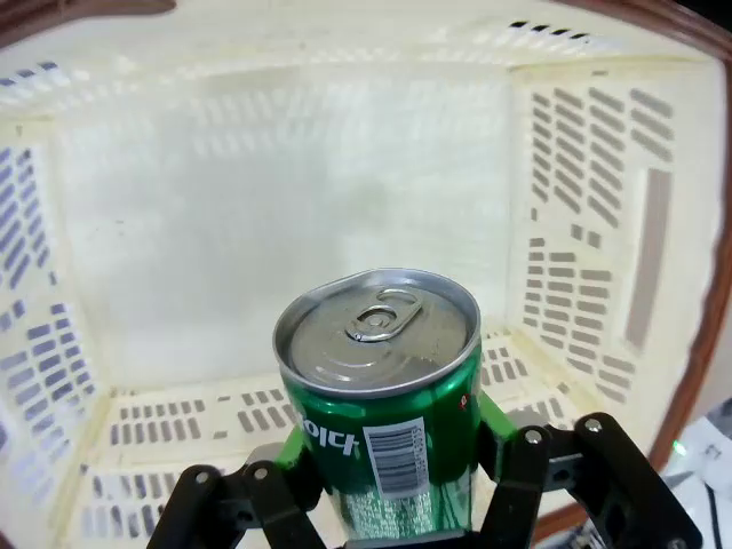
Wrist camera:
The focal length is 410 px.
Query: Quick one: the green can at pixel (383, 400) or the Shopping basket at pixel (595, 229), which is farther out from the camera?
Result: The Shopping basket
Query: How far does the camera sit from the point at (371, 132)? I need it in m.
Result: 0.284 m
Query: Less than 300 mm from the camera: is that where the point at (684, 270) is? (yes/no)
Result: Yes
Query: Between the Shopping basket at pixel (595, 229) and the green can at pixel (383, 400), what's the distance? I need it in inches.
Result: 8.4 in
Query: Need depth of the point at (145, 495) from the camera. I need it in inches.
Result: 8.2 in
